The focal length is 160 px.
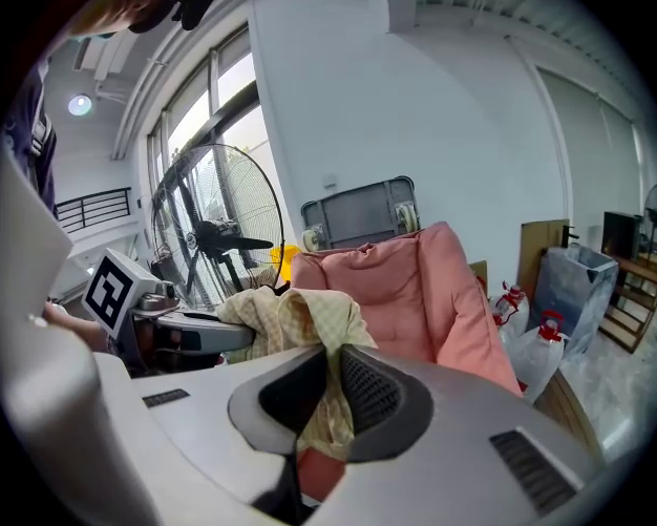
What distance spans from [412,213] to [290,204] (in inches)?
35.35

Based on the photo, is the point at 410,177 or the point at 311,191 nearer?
the point at 410,177

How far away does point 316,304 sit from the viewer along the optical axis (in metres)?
0.111

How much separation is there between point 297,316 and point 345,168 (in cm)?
112.8

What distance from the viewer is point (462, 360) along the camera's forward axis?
0.941 ft

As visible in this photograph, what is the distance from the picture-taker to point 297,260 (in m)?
0.667

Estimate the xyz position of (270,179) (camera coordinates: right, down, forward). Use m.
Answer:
(-0.623, -0.894, 1.534)

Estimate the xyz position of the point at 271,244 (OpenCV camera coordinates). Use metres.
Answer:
(-0.211, -0.070, 0.569)

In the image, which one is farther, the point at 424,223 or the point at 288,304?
the point at 424,223

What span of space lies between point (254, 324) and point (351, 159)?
3.764 ft

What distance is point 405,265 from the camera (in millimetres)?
538

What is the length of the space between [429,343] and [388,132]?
1.200 meters

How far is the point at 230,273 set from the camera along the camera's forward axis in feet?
2.420

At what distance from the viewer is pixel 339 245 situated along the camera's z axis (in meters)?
0.959

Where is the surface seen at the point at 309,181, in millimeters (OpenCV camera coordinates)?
(-145, -603, 1094)

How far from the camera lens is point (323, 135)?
95.8cm

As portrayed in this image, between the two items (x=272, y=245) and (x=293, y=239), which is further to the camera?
(x=293, y=239)

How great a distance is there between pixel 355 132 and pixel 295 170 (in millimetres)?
508

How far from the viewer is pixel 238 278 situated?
76.2cm

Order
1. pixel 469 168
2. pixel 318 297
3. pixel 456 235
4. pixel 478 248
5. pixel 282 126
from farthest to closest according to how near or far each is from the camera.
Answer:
pixel 282 126, pixel 478 248, pixel 469 168, pixel 456 235, pixel 318 297

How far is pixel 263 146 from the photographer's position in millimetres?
1440

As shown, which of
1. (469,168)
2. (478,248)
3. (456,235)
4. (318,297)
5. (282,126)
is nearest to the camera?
(318,297)

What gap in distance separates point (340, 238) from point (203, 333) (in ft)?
2.883
